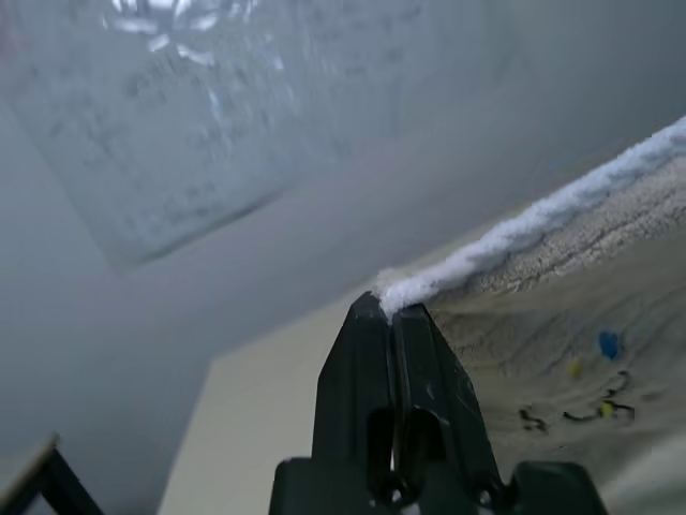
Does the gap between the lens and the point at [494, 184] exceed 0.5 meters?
Yes.
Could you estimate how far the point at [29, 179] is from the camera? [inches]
40.0 inches.
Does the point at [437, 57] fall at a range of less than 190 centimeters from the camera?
Yes.
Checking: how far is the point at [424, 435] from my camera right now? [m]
0.072 meters.
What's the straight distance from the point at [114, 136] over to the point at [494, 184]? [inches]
37.9 inches.
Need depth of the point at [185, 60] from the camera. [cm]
101.1 centimeters.
